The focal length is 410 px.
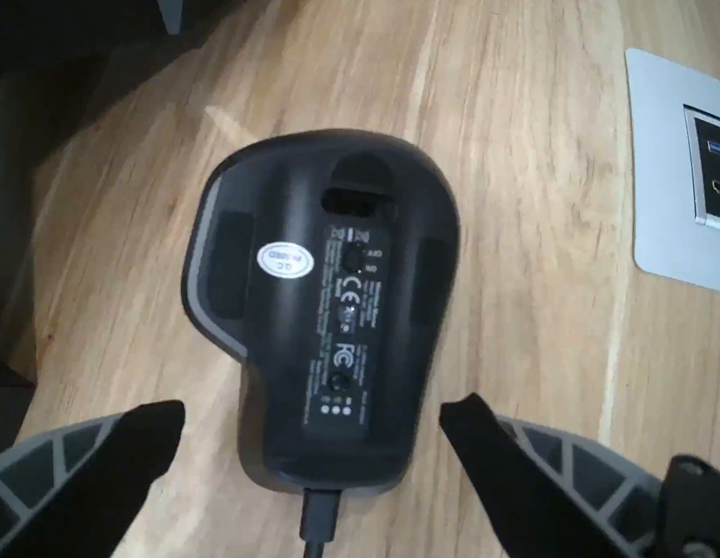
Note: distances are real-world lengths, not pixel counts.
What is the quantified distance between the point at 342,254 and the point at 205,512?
113mm

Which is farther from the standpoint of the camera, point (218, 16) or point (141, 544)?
point (218, 16)

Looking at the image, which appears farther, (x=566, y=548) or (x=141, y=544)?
(x=141, y=544)

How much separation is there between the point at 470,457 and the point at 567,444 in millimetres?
23

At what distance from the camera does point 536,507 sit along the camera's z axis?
0.238 ft

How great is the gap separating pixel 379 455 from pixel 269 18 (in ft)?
0.702

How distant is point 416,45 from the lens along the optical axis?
0.634 ft

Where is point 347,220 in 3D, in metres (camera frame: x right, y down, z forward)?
(-0.003, -0.017, 0.117)

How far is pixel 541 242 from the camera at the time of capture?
16.5 cm

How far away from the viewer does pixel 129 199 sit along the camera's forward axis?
0.576 ft

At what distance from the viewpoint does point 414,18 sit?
0.198 meters

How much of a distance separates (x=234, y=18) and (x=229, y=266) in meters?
0.167

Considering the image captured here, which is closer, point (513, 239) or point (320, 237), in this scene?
point (320, 237)

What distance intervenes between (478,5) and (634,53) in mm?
83

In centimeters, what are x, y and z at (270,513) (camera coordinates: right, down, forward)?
(-3.2, 8.7, 13.9)

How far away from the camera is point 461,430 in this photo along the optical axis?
0.099 metres

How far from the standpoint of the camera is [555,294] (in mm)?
160

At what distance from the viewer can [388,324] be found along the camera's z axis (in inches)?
4.68

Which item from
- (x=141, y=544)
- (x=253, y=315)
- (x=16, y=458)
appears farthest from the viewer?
(x=141, y=544)

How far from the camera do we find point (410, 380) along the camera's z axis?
121 millimetres

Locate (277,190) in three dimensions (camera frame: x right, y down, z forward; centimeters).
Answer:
(-2.3, -2.6, 11.3)

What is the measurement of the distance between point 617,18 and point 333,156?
0.647ft

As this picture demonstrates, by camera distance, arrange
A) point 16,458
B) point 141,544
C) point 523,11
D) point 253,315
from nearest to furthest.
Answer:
1. point 16,458
2. point 253,315
3. point 141,544
4. point 523,11
